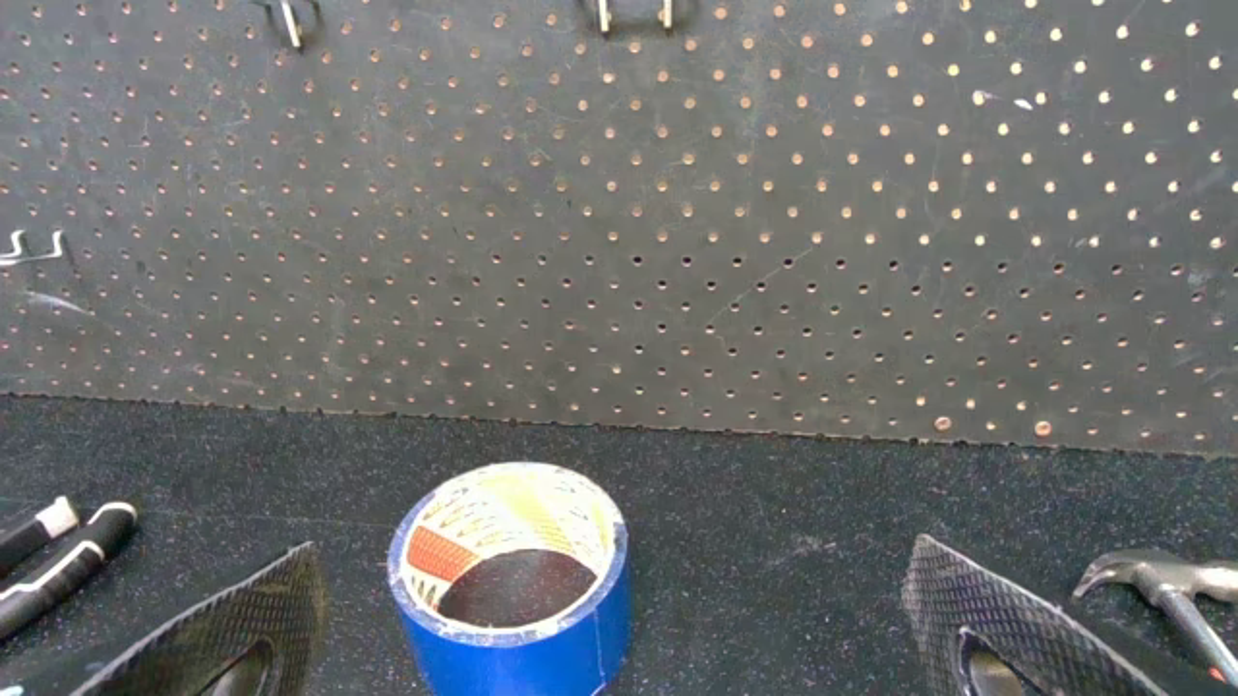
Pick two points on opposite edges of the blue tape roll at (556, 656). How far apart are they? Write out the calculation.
Real size ≈ 8.5 cm
Opposite edges: (389, 579), (627, 579)
Size in the image = 627 - 389 = 238 px
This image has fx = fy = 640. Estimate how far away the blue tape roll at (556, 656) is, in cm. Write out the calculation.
Distance from the camera = focal length · real size / size in the image = 640 · 8.5 / 238 = 22.9 cm
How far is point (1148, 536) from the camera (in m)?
0.29
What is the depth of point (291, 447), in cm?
37.5
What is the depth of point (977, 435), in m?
0.34
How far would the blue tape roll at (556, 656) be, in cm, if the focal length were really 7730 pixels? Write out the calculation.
Distance from the camera = focal length · real size / size in the image = 7730 · 8.5 / 238 = 276.1 cm
